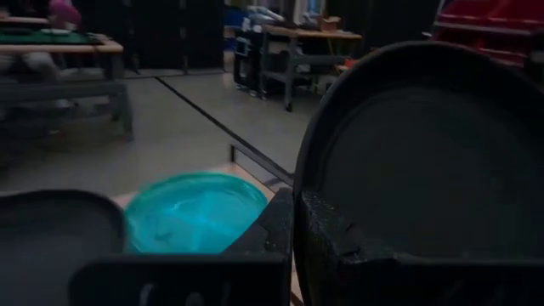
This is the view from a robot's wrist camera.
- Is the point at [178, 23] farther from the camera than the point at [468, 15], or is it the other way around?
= point at [178, 23]
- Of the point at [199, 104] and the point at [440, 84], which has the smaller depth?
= point at [440, 84]
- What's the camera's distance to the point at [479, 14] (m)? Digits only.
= 3.11
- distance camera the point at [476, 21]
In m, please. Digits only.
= 3.12
